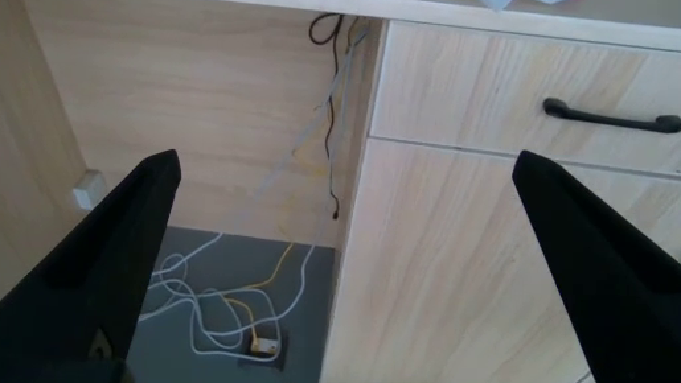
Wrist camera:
**the camera and the spot at pixel (x=336, y=143) more than 50 centimetres apart?**
yes

**the camera and the spot at pixel (x=336, y=309) more than 89 centimetres apart?**
no

**the camera and the spot at pixel (x=262, y=28) more than 60 centimetres apart?**
yes

**the camera and the spot at pixel (x=626, y=103) more than 92 centimetres apart?**
no

**the camera and the spot at pixel (x=307, y=238) more than 94 centimetres apart?**
yes

**the camera and the spot at pixel (x=381, y=29) more than 28 centimetres apart?**
yes

